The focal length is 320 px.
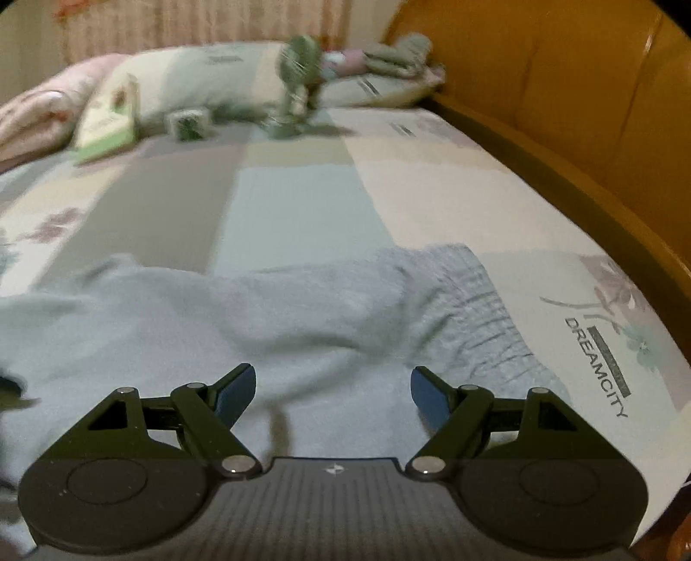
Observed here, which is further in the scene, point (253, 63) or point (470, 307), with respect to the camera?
point (253, 63)

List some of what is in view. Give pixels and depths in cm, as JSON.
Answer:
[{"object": "green book", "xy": [108, 125], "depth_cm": 53.1}, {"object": "patchwork bedspread", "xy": [301, 206], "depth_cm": 34.6}, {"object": "printed word DREAMCITY", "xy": [597, 366], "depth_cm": 19.0}, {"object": "orange wooden headboard", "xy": [562, 86], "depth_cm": 34.8}, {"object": "small box", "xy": [188, 123], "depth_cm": 51.4}, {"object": "small green desk fan", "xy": [299, 86], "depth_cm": 48.2}]

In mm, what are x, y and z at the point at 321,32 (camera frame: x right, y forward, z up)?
(-97, 1660, 1822)

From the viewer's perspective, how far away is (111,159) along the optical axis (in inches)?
20.09

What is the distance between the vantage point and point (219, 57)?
0.571m

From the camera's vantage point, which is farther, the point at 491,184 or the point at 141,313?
the point at 491,184

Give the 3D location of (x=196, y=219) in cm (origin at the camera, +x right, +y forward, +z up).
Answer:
(-15.6, 32.7, 8.6)

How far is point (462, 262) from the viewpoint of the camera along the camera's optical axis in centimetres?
19.6

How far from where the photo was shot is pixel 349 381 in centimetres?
17.8

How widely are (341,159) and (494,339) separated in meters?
0.381

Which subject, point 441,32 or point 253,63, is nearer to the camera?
point 253,63

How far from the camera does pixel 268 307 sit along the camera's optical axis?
0.685 feet

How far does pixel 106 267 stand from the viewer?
0.752 ft

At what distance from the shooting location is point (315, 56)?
1.392 ft

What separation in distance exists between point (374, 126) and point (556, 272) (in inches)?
19.46

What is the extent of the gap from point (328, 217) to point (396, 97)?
0.645 meters

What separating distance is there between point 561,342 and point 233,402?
24.0 cm

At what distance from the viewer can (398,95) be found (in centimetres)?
74.6
